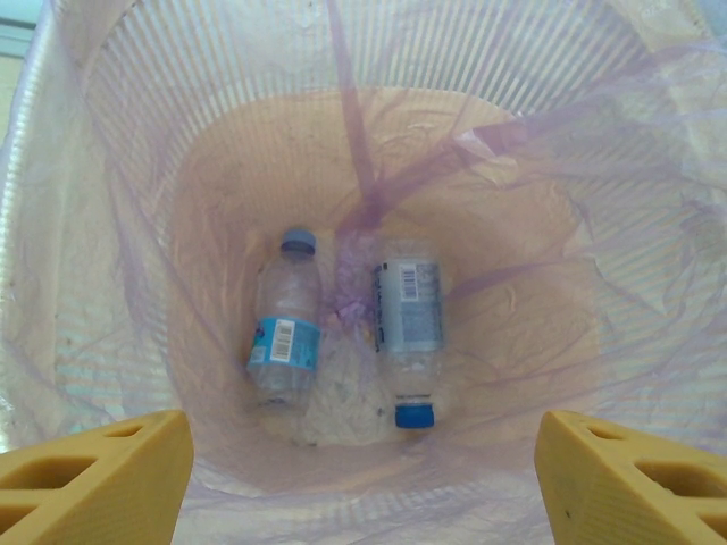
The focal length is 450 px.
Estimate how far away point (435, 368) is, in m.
0.37
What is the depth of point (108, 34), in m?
0.17
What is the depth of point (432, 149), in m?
0.31
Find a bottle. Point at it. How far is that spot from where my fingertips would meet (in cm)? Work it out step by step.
Where the fingertips would meet: at (364, 431), depth ≈ 9.4 cm
Bottle: at (284, 358), depth ≈ 33.5 cm
Forward = object depth - fingertip depth = 33.5 - 9.4 = 24.1 cm
Right of the fingertips ≈ -5.8 cm
Down from the fingertips ≈ 3.2 cm
Distance = √(forward² + right² + down²) = √(24.1² + (-5.8)² + 3.2²) = 25.0 cm
